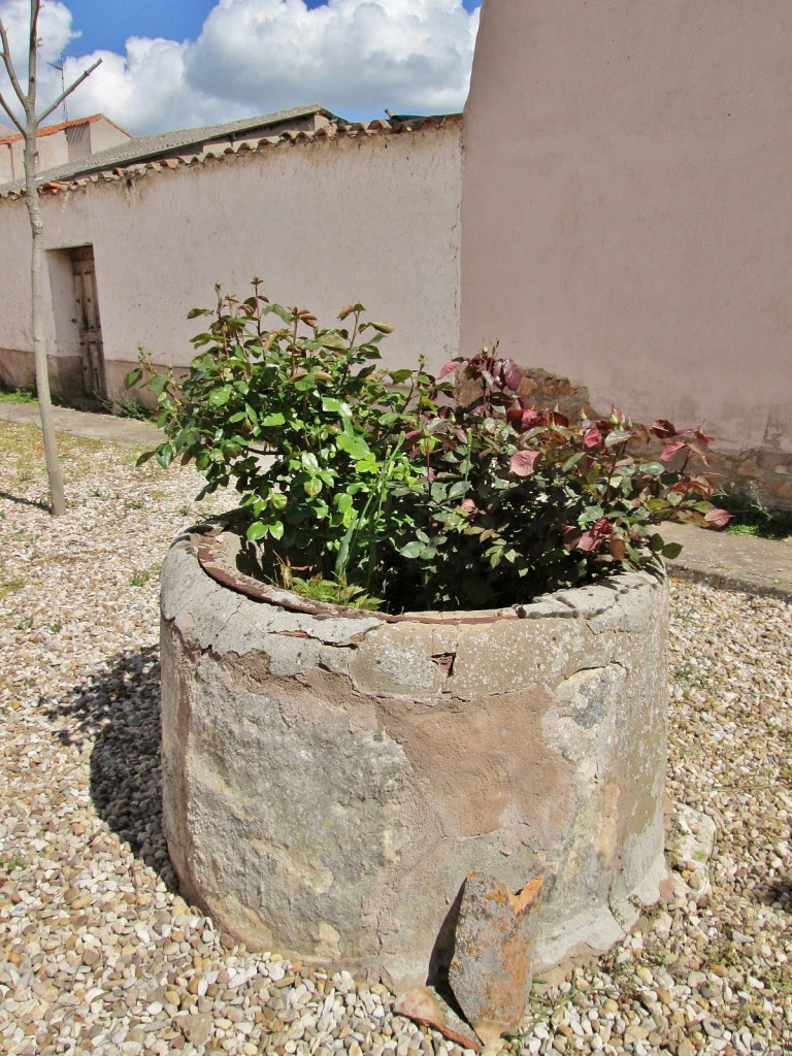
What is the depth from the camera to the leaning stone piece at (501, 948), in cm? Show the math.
Opposite edges: (500, 881), (481, 1042)
Actual size across the view ≈ 35.8 cm
Size in pixels = √((500 − 481)² + (1042 − 881)²) = 162 px
Focal length ≈ 810 px
Distance from the camera = focal length × actual size ÷ size in pixels = 810 × 35.8 ÷ 162 = 179.0 cm
